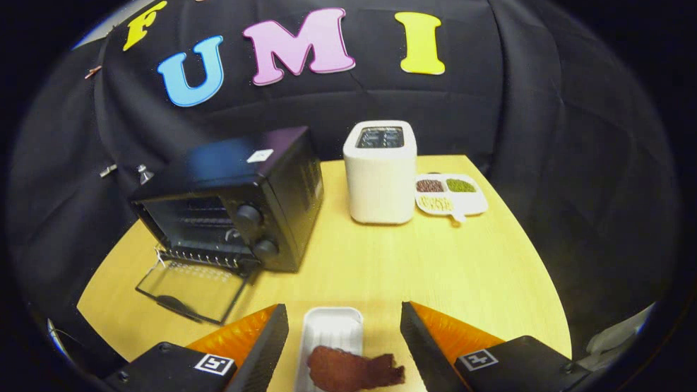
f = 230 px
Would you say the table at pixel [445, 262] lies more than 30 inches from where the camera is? No
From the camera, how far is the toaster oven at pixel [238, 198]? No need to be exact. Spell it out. Ten inches
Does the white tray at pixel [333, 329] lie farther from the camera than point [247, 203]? No
